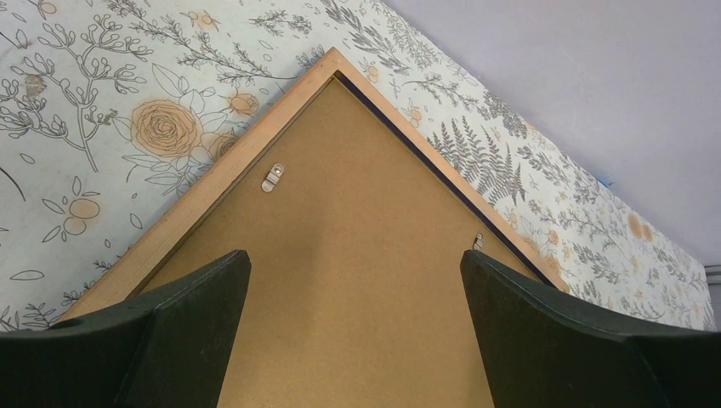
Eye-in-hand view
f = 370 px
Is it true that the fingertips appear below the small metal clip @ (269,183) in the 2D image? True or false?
true
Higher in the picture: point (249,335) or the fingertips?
the fingertips
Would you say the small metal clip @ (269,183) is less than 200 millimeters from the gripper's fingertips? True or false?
true
